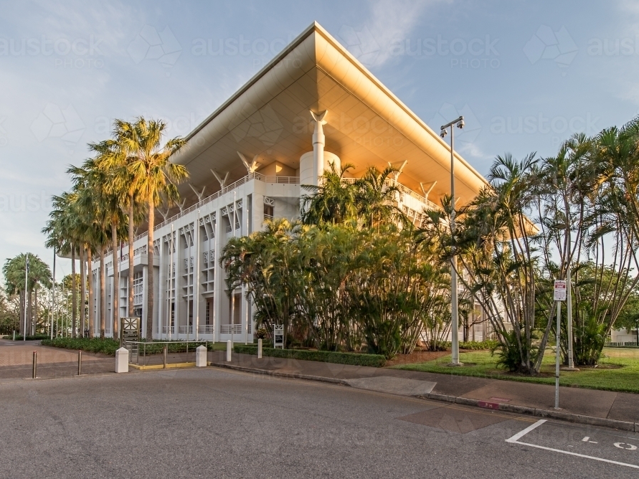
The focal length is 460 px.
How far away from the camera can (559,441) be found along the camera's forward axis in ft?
25.2

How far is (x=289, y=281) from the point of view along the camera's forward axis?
22154 mm

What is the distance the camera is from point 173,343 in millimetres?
26555

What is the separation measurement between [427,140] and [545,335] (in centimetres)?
2569

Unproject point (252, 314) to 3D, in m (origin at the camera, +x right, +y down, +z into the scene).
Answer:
(-4.96, 5.49, 33.34)

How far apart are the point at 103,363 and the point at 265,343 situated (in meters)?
9.96

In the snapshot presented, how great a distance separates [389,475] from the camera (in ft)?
18.4

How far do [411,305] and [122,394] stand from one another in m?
12.4

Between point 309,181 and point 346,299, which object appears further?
point 309,181

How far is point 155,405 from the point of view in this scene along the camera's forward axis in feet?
32.6

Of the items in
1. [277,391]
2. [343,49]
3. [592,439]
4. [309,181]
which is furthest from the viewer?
[309,181]

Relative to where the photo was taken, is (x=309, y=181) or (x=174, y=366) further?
(x=309, y=181)

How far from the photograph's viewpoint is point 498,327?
15640mm

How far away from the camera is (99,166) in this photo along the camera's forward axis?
90.3 ft

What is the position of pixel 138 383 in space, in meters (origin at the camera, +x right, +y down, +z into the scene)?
(-5.63, 4.46, 14.00)

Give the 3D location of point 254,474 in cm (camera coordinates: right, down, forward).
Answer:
(-79, 284, 550)

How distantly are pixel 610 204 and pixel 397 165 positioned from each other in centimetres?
2616

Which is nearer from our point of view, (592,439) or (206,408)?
(592,439)

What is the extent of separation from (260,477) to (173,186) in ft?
84.2

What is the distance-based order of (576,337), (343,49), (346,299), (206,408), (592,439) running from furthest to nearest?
(343,49), (346,299), (576,337), (206,408), (592,439)

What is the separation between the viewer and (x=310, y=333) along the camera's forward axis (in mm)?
24340

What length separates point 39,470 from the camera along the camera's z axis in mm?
5560

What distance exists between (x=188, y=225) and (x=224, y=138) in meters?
11.0
